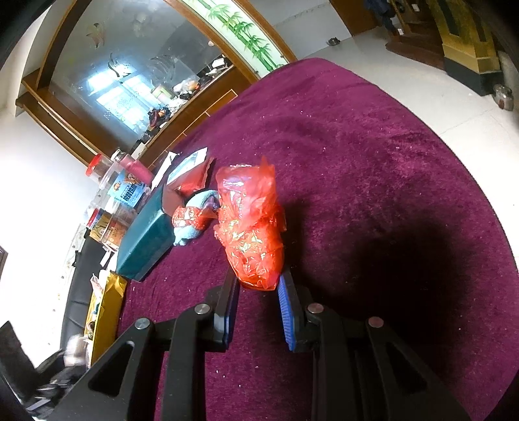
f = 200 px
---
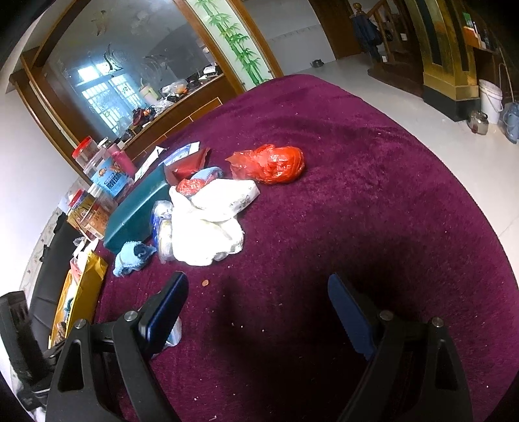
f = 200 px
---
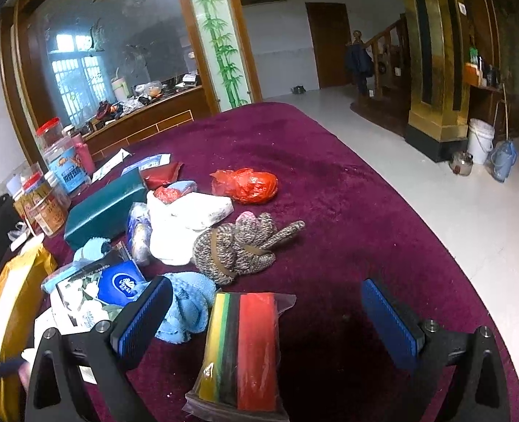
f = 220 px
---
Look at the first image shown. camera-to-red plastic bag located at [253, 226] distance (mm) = 98
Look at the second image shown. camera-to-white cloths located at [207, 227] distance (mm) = 171
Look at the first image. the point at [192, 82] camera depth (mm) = 935
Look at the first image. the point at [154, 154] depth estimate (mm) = 1200
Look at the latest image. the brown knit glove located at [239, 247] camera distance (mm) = 167
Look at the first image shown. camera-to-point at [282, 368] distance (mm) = 97
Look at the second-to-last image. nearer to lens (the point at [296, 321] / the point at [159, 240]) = point at [296, 321]
